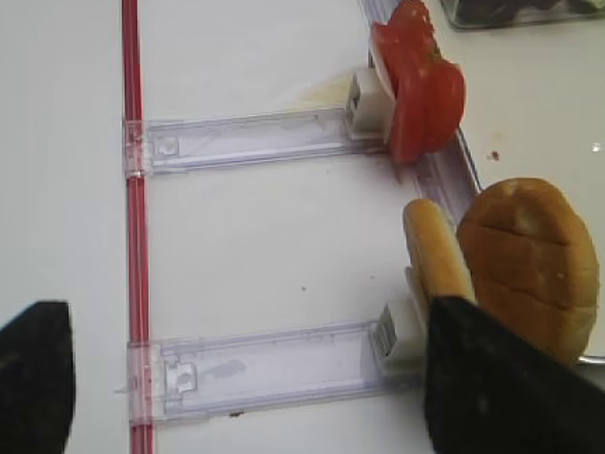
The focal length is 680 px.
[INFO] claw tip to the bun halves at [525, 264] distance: 8 in
